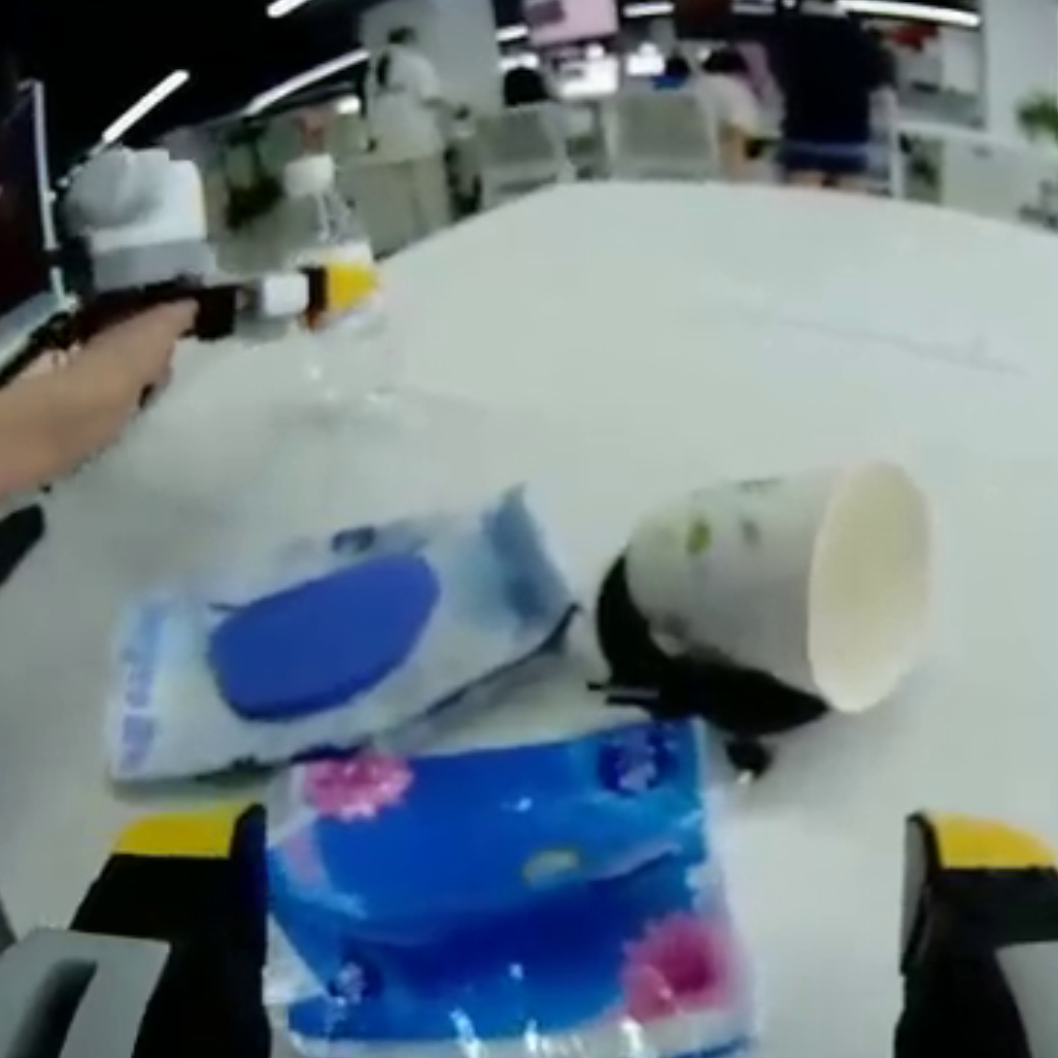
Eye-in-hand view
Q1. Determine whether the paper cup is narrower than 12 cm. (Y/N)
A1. Y

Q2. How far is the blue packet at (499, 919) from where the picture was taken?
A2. The z-distance from the camera to the blue packet at (499, 919) is 13.4 cm.

